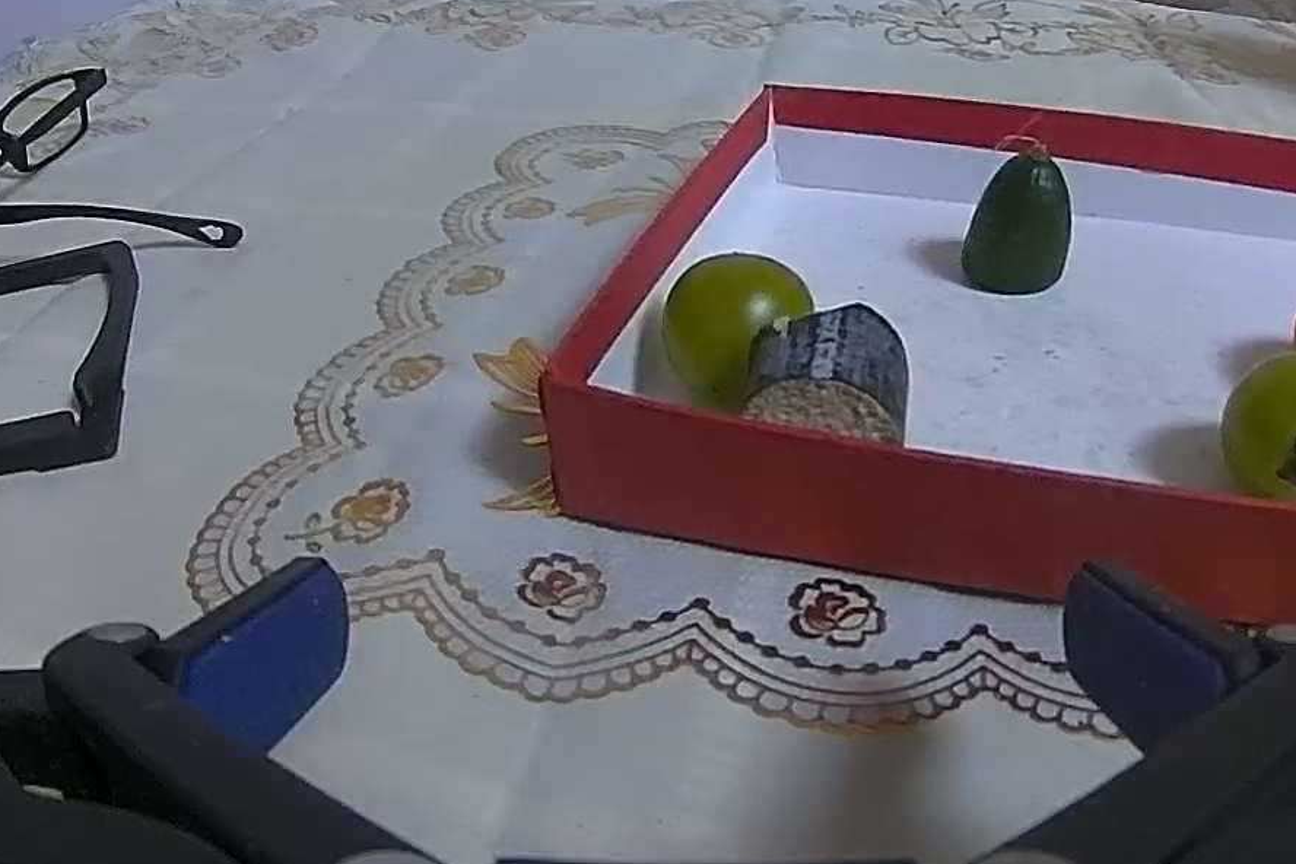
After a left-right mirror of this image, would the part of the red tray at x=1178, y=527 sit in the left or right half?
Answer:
Left.
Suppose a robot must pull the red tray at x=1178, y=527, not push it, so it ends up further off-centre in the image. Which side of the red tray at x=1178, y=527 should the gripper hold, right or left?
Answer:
Right.
